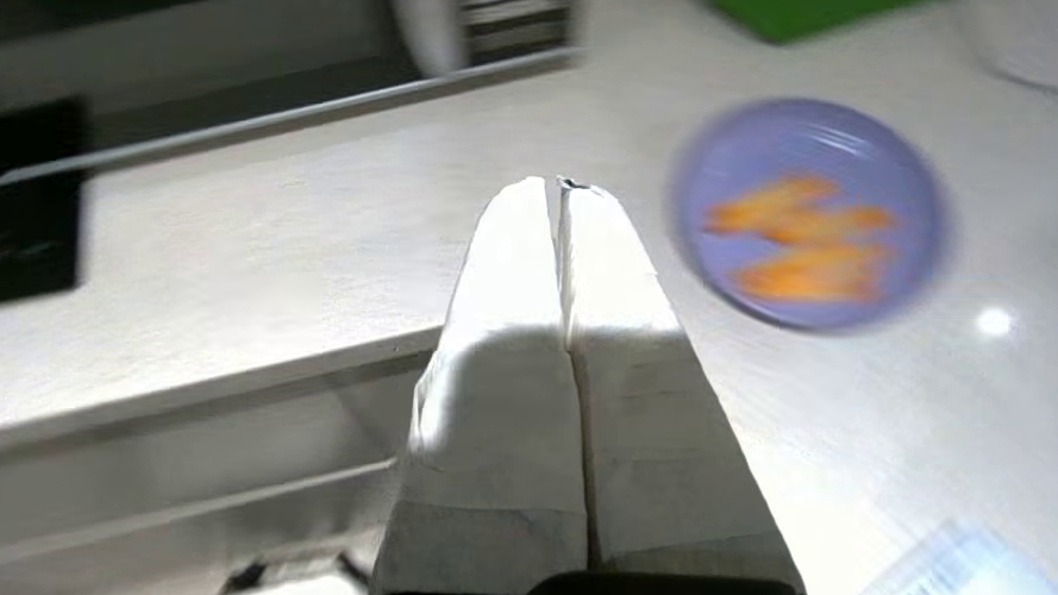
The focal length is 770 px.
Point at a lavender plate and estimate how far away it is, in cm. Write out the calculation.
Position in the image: (784, 137)
Edge pixels: (677, 214), (944, 214)
Span in pixels = 944 - 677 = 267 px
Physical span ≈ 20.1 cm
Distance = focal length * physical span / span in pixels = 770 * 20.1 / 267 = 58.0 cm
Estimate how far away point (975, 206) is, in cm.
59.3
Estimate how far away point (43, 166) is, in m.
0.597
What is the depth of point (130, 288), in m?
0.614
